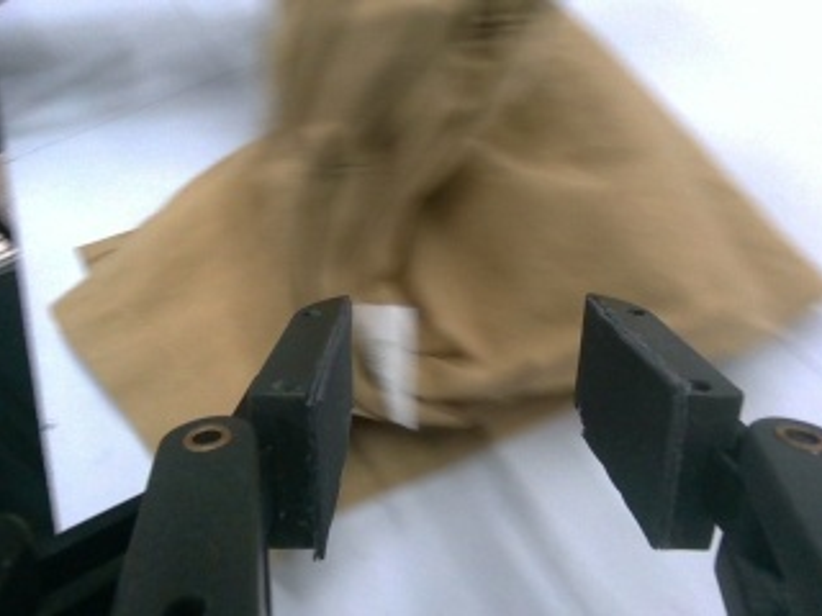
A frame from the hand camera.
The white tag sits 14.4 cm from the camera.
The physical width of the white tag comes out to 1.3 cm.
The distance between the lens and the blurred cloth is 15.9 cm.
